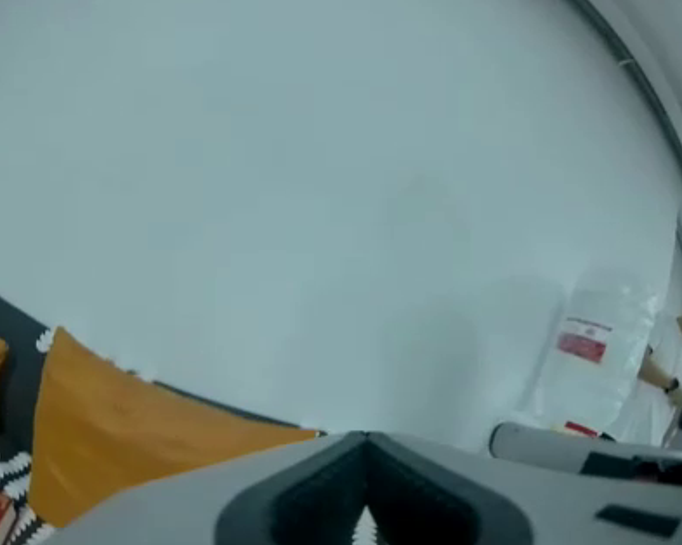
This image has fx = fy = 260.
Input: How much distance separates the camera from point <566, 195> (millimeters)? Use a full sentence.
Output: The camera is separated from point <566, 195> by 666 millimeters.
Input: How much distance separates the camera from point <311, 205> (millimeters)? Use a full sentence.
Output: The camera is separated from point <311, 205> by 561 millimeters.
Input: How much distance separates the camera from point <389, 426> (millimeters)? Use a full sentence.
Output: The camera is separated from point <389, 426> by 589 millimeters.
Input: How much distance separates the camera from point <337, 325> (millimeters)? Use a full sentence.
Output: The camera is separated from point <337, 325> by 567 millimeters.
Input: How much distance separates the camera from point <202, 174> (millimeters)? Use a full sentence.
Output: The camera is separated from point <202, 174> by 525 millimeters.
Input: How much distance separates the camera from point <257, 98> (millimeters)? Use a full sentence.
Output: The camera is separated from point <257, 98> by 542 millimeters.
